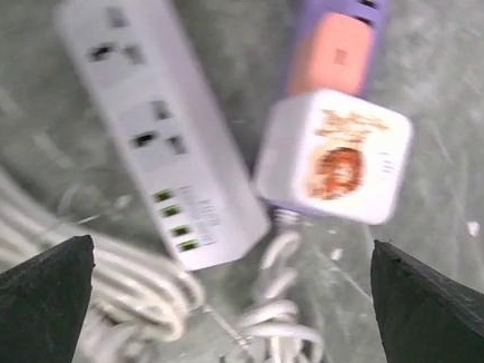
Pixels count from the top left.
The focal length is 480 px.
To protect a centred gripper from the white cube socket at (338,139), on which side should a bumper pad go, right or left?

right

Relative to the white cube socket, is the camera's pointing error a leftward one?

yes

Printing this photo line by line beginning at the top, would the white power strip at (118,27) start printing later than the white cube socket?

no

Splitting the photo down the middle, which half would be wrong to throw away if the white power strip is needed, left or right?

left

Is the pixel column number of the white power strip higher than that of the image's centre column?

no

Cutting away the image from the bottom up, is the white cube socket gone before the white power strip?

yes

